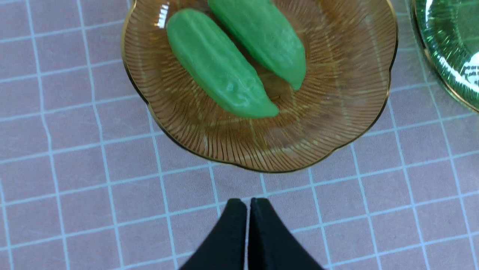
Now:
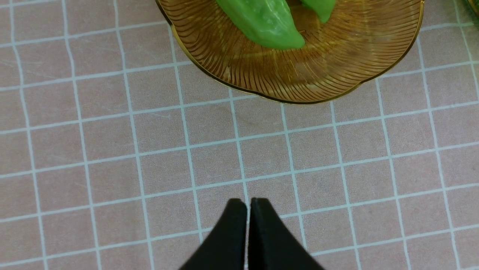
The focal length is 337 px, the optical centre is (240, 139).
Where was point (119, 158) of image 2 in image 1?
[97, 231]
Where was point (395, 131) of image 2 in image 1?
[372, 190]
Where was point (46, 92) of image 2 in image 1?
[23, 167]
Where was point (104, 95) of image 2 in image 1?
[82, 167]
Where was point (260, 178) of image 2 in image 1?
hidden
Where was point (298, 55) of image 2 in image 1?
[274, 120]
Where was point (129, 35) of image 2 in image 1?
[106, 108]
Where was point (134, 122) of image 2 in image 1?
[112, 193]
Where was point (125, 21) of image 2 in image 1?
[102, 95]
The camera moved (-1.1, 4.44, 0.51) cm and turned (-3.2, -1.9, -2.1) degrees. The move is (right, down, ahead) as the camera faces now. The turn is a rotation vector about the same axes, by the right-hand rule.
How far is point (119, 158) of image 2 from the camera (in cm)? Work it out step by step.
Match in image 1: (97, 231)
Lens distortion: small
With the camera's turn undone = (97, 231) rotated by (3.2, 1.9, 2.1) degrees = (109, 205)
Shift in y = 205 − 158 = 47 px
Pixels from centre = 205 − 139 = 66 px
Depth = (focal length × move down − pixels from centre × move ahead) / shift = (337 × 4.44 − 66 × 0.51) / 47 = (1496.28 − 33.66) / 47 = 1462.62 / 47 = 31.1 cm
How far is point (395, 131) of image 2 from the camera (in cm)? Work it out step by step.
Match in image 1: (372, 190)
Lens distortion: small
With the camera's turn undone = (372, 190) rotated by (3.2, 1.9, 2.1) degrees = (382, 176)
Shift in y = 176 − 131 = 45 px
Pixels from centre = 176 − 139 = 37 px
Depth = (focal length × move down − pixels from centre × move ahead) / shift = (337 × 4.44 − 37 × 0.51) / 45 = (1496.28 − 18.87) / 45 = 1477.41 / 45 = 32.8 cm
